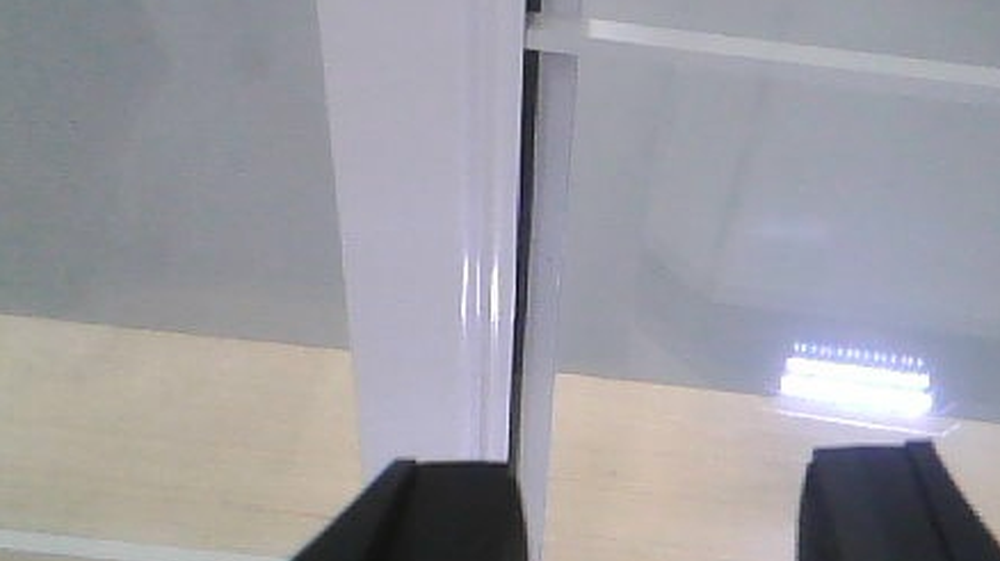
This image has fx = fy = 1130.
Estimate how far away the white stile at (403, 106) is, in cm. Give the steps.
Actual size ≈ 7.8 cm
Edge pixels: (327, 106), (519, 106)
Size in pixels = 519 - 327 = 192 px
Distance from the camera = focal length · actual size / size in pixels = 1130 · 7.8 / 192 = 45.9 cm
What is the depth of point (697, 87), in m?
0.457
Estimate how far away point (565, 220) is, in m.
0.510
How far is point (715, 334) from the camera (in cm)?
55.3
